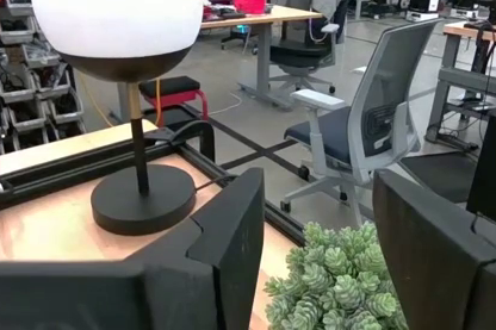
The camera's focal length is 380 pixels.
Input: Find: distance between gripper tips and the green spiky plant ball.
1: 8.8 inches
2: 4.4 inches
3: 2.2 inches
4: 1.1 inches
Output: 1
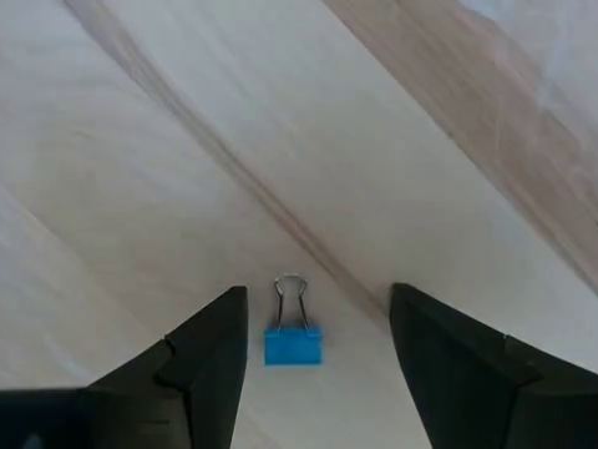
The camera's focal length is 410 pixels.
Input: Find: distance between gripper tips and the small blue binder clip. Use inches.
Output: 0.5 inches
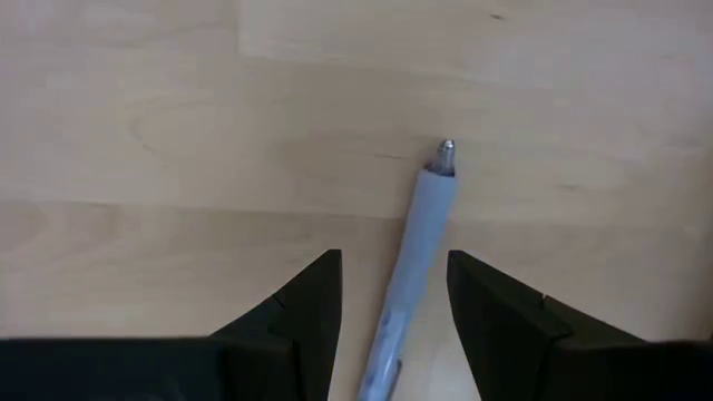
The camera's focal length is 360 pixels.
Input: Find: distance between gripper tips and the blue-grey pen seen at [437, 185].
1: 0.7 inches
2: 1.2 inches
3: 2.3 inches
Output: 2
